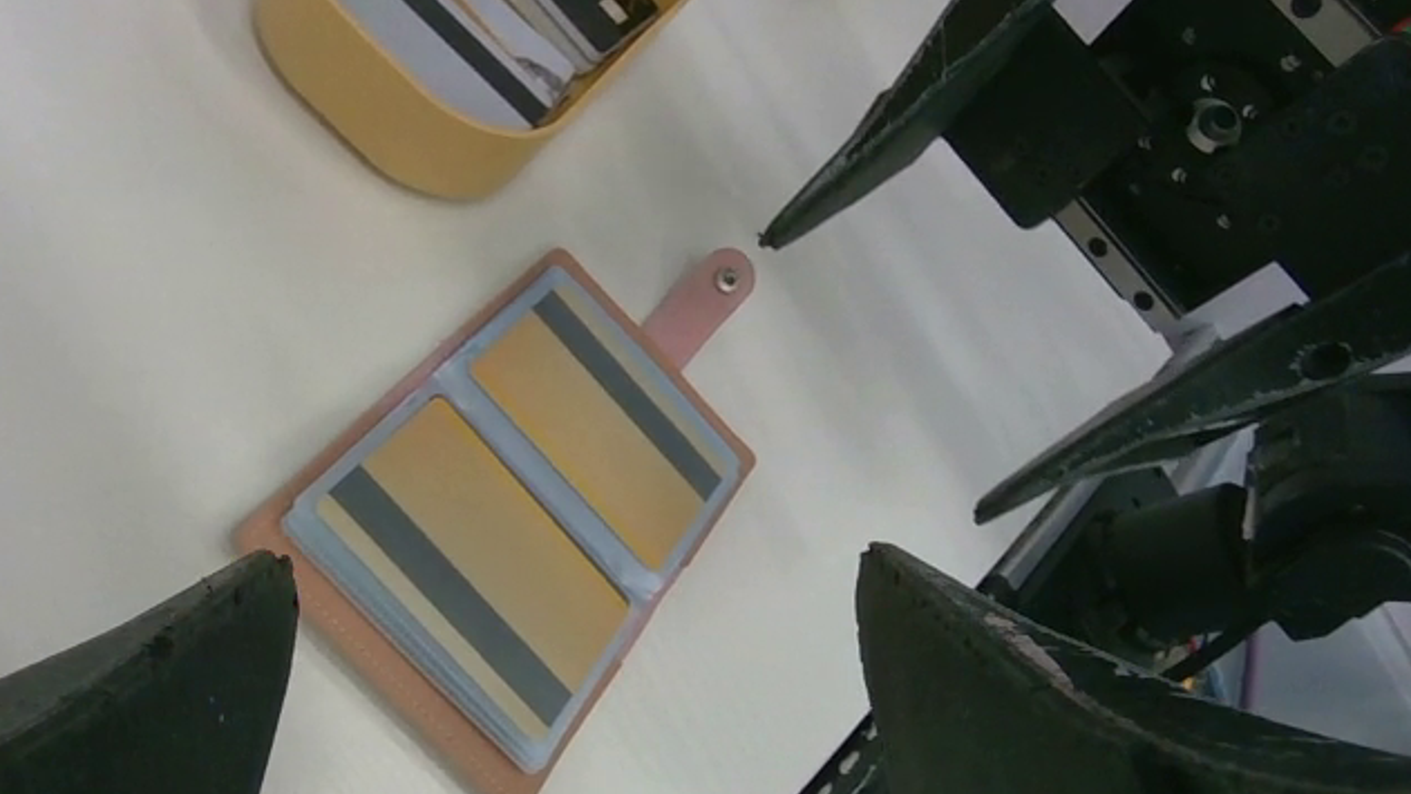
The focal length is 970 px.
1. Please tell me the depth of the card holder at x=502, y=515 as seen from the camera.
I'd say 27.3 cm.
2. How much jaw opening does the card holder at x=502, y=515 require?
10.0 cm wide.
